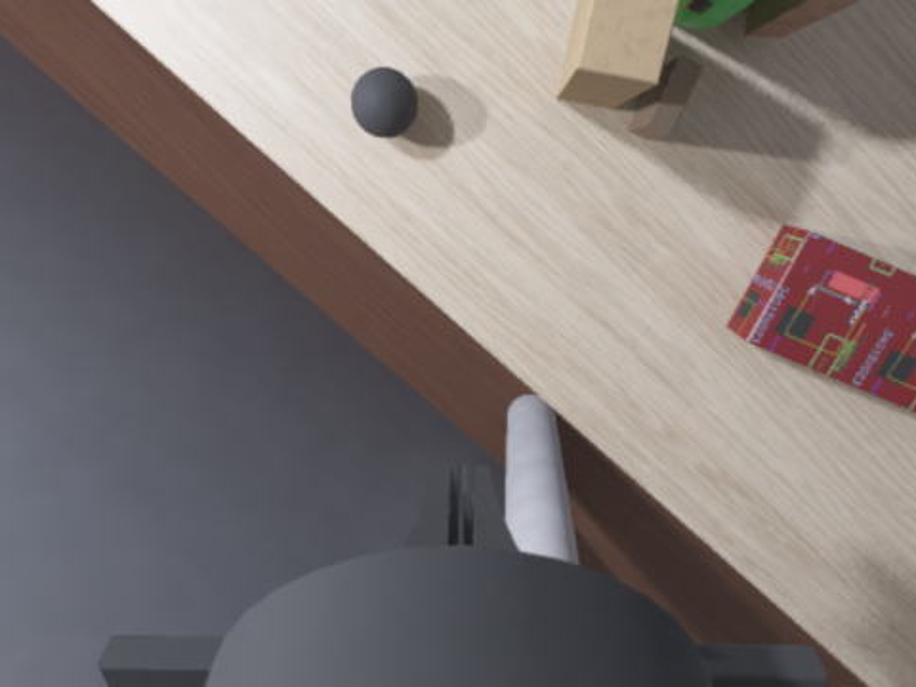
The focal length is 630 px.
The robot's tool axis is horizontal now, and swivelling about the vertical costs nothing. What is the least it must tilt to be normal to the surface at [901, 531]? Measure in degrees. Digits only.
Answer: 90
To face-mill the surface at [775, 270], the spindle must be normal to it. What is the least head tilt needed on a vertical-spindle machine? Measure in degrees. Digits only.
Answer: 89
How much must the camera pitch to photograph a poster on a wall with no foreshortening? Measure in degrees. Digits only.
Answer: 73
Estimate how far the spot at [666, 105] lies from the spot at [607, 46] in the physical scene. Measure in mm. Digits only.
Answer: 83
